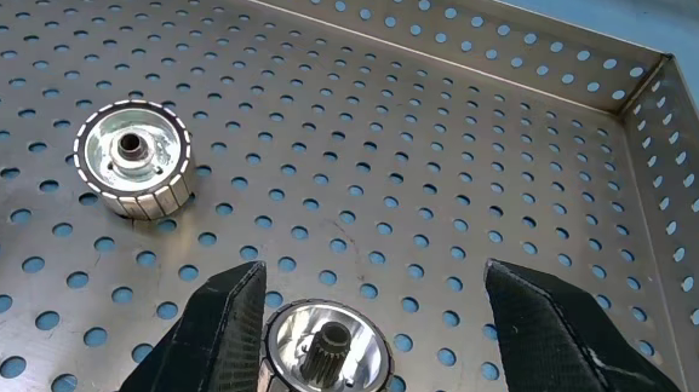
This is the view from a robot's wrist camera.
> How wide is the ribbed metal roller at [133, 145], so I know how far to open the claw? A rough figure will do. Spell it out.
Thirty-seven millimetres
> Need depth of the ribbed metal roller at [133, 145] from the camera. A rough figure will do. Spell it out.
One hundred fifty-nine millimetres
